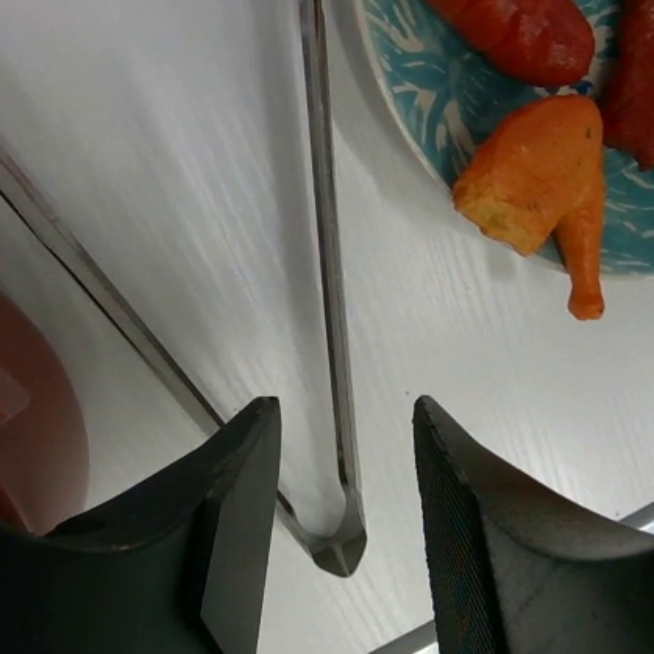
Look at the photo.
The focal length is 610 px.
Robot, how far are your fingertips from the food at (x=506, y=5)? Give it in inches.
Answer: 4.6
